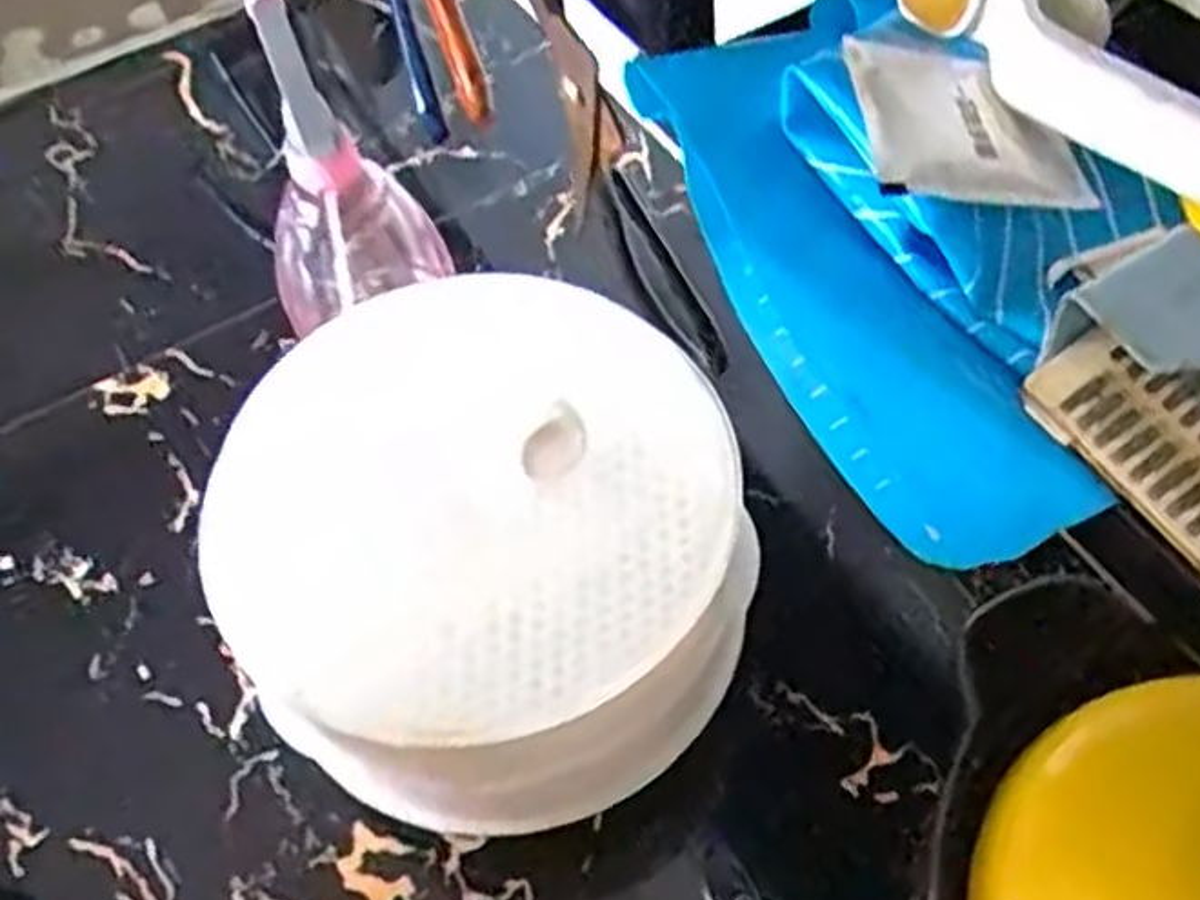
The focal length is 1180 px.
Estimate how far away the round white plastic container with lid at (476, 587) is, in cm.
46.1
